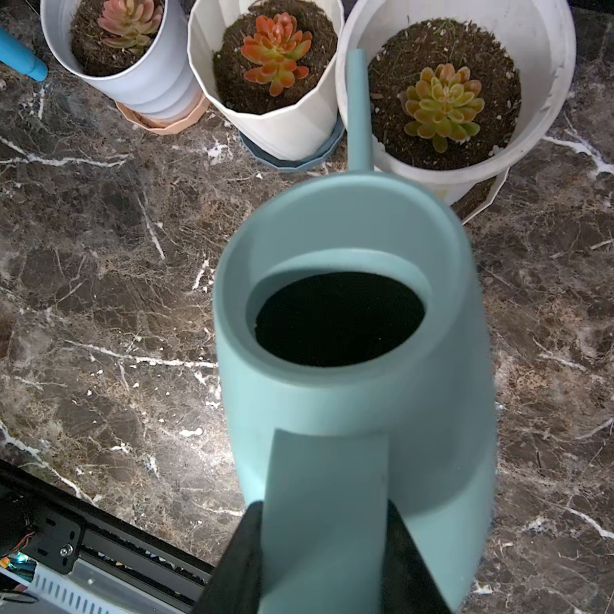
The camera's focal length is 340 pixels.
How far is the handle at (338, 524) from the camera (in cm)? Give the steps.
Actual size: about 2.6 cm
Endpoints: (262, 521), (386, 526)
Size in the image = sqrt((386 - 262)^2 + (526 - 521)^2) = 124 px
Depth = focal length * actual size / size in the image = 340 * 2.6 / 124 = 7.1 cm
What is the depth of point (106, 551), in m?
0.453
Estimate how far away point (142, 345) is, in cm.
44.6
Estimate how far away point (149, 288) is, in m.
0.444
